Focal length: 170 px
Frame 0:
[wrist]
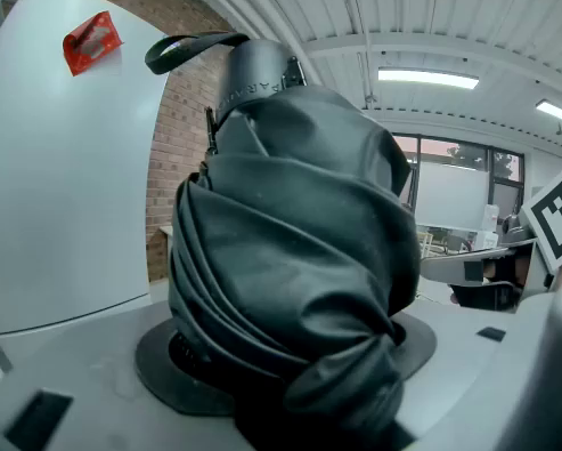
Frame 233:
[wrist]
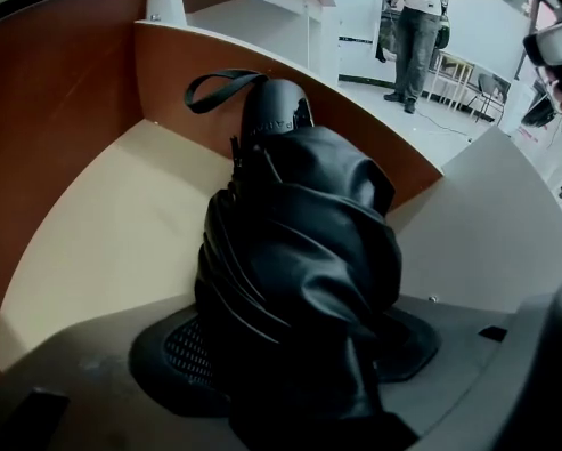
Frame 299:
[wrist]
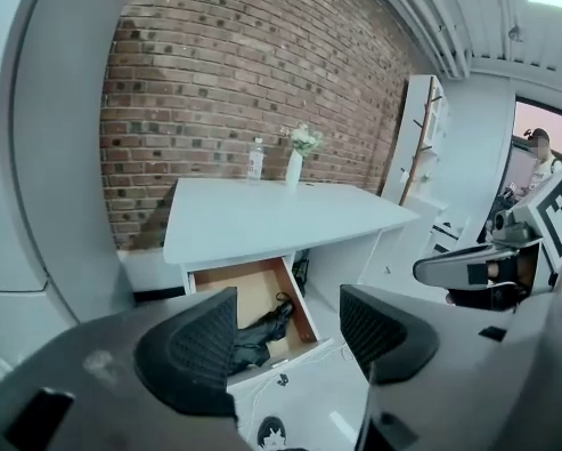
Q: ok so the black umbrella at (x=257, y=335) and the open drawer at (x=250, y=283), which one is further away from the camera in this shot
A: I think the open drawer.
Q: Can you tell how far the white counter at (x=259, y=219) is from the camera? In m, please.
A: It's roughly 0.51 meters from the lens.
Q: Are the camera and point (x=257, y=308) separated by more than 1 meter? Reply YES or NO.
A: NO
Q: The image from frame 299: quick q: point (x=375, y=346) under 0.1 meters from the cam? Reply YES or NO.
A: YES
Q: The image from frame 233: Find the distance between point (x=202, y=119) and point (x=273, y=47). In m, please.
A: That's roughly 0.54 meters.
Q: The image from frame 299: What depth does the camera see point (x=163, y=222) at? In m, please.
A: The camera is 0.80 meters from point (x=163, y=222).
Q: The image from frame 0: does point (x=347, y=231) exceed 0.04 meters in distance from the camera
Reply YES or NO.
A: YES
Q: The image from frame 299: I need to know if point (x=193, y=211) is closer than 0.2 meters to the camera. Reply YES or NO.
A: NO
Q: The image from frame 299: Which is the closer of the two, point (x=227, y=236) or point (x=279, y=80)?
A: Looks like point (x=227, y=236).
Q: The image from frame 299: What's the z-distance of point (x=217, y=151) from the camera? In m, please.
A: Its depth is about 0.77 meters.
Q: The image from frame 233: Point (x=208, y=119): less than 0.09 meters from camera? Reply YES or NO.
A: NO
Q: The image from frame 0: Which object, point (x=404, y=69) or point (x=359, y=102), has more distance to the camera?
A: It would be point (x=359, y=102).
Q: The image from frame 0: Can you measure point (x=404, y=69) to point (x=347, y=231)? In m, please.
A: I get 2.32 meters.
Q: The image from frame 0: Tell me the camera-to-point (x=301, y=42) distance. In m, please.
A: About 1.38 meters.
